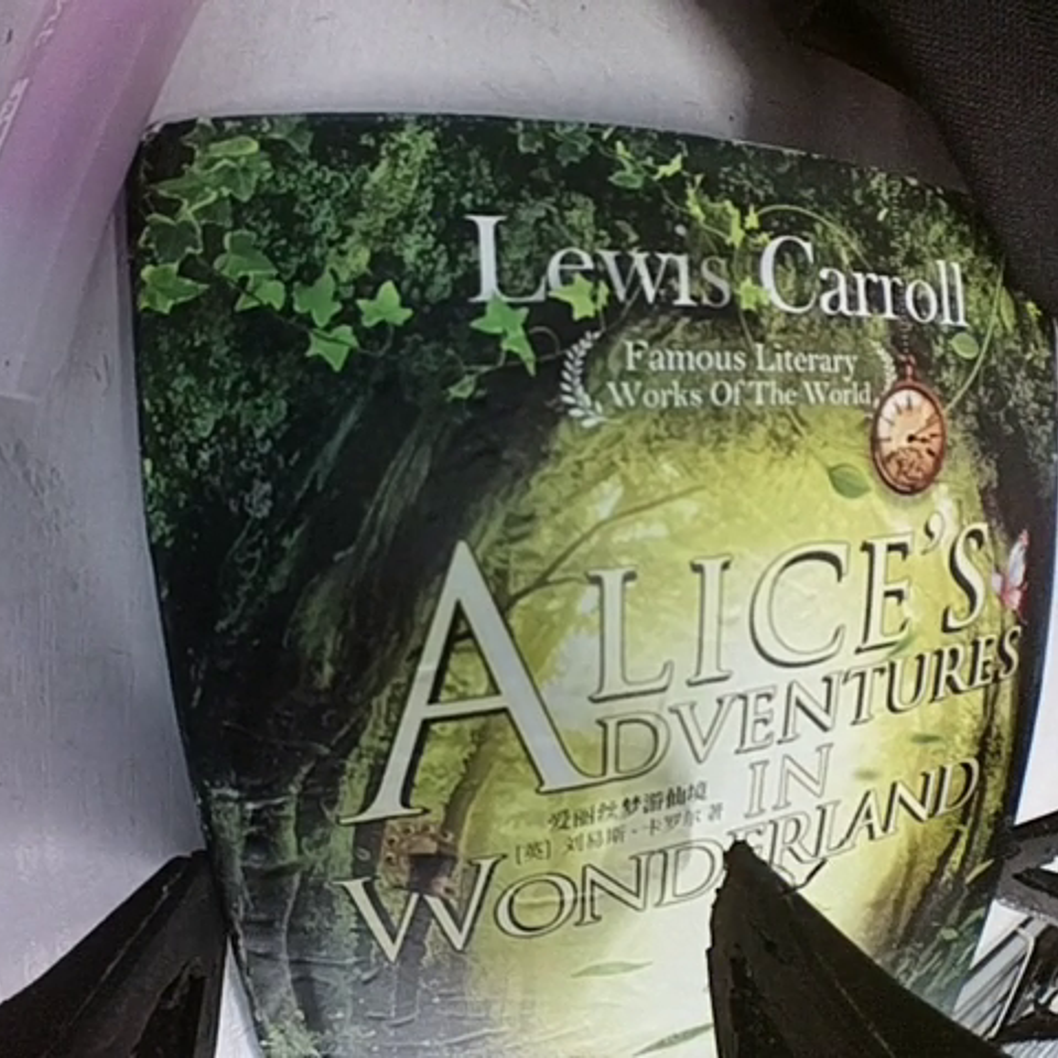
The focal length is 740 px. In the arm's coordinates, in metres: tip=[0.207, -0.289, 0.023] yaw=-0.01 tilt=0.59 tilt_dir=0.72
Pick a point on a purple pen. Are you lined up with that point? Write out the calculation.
Purple pen: at (40, 192)
Spot straight below the gripper: (492, 907)
Gap right in the image ≈ -0.061 m
Gap up in the image ≈ 0.099 m
Image right, in the arm's axes = (cos(yaw), sin(yaw)) = (cos(-0.01), sin(-0.01)) = (1.000, -0.010)
Image up, in the arm's axes = (-sin(yaw), cos(yaw)) = (0.010, 1.000)
Move = gap right · image right + gap up · image up = -0.061 · (1.000, -0.010) + 0.099 · (0.010, 1.000) = (-0.060, 0.100) m
Goal = tip + move = (0.207, -0.289) + (-0.060, 0.100) = (0.147, -0.189) m
Distance to move = √((-0.060)² + 0.100²) = 0.117 m
Lined up (within 0.02 m)? 0.117 ≥ 0.02, so no
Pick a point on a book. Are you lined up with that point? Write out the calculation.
Book: at (598, 468)
Spot straight below the gripper: (492, 907)
Gap right in the image ≈ 0.012 m
Gap up in the image ≈ 0.063 m
Image right, in the arm's axes = (cos(yaw), sin(yaw)) = (cos(-0.01), sin(-0.01)) = (1.000, -0.010)
Image up, in the arm's axes = (-sin(yaw), cos(yaw)) = (0.010, 1.000)
Move = gap right · image right + gap up · image up = 0.012 · (1.000, -0.010) + 0.063 · (0.010, 1.000) = (0.013, 0.063) m
Goal = tip + move = (0.207, -0.289) + (0.013, 0.063) = (0.220, -0.226) m
Distance to move = √(0.013² + 0.063²) = 0.064 m
Lined up (within 0.02 m)? 0.064 ≥ 0.02, so no
